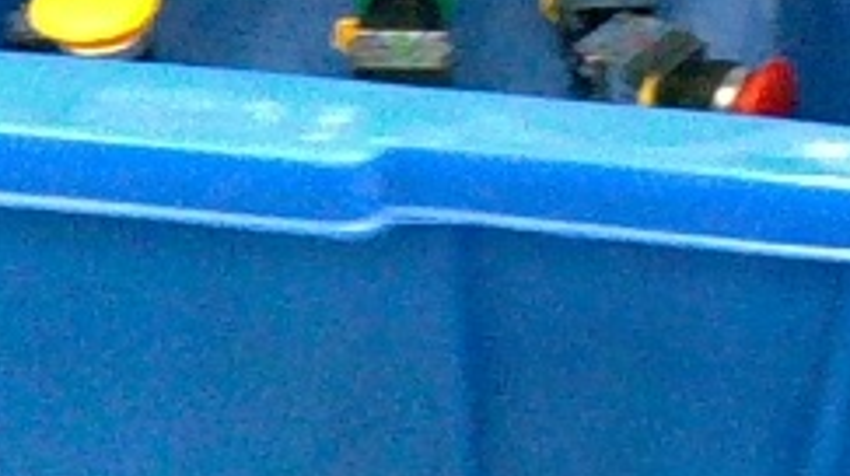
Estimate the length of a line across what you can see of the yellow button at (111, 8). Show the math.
Actual span ≈ 4.6 cm
Edge pixels: (29, 8), (159, 8)
Span in the image = 159 − 29 = 130 px
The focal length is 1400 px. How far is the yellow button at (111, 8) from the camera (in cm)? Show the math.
Distance from the camera = focal length × actual span / span in the image = 1400 × 4.6 / 130 = 49.5 cm
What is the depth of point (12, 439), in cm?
28.1
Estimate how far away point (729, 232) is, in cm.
21.0
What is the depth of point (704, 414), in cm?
25.5
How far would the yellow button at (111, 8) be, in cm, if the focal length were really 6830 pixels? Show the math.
Distance from the camera = focal length × actual span / span in the image = 6830 × 4.6 / 130 = 241.7 cm
